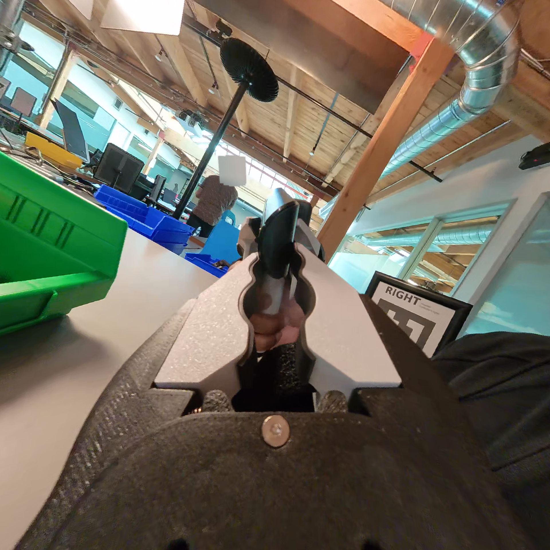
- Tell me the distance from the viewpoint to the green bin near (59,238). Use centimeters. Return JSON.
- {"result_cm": 21.5}
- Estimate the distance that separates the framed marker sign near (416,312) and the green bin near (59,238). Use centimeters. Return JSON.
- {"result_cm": 69.6}
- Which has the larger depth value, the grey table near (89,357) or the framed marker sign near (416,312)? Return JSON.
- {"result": "framed marker sign"}
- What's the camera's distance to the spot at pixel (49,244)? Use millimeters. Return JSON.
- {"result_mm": 214}
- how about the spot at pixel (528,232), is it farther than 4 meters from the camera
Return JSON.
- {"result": false}
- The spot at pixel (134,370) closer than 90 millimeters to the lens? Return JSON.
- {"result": true}
